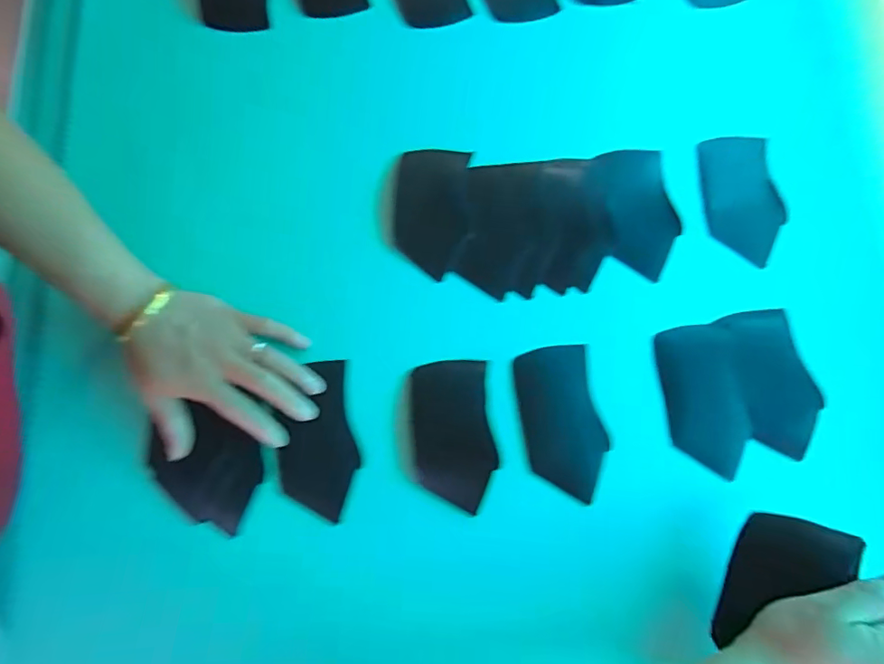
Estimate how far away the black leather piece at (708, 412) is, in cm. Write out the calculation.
Edge pixels: (699, 324), (731, 480)
Physical span ~ 13.9 cm
Span in the image = sqrt((731 - 699)**2 + (480 - 324)**2) = 159 px
Focal length ~ 510 px
Distance from the camera = focal length * physical span / span in the image = 510 * 13.9 / 159 = 44.6 cm
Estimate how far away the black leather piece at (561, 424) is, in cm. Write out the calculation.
Edge pixels: (553, 346), (584, 504)
Physical span ~ 13.8 cm
Span in the image = sqrt((584 - 553)**2 + (504 - 346)**2) = 161 px
Distance from the camera = focal length * physical span / span in the image = 510 * 13.8 / 161 = 43.7 cm
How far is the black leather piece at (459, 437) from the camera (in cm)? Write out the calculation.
Edge pixels: (454, 360), (470, 515)
Physical span ~ 13.1 cm
Span in the image = sqrt((470 - 454)**2 + (515 - 360)**2) = 156 px
Distance from the camera = focal length * physical span / span in the image = 510 * 13.1 / 156 = 42.8 cm
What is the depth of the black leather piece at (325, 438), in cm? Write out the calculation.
Edge pixels: (324, 360), (333, 523)
Physical span ~ 13.7 cm
Span in the image = sqrt((333 - 324)**2 + (523 - 360)**2) = 163 px
Distance from the camera = focal length * physical span / span in the image = 510 * 13.7 / 163 = 42.9 cm
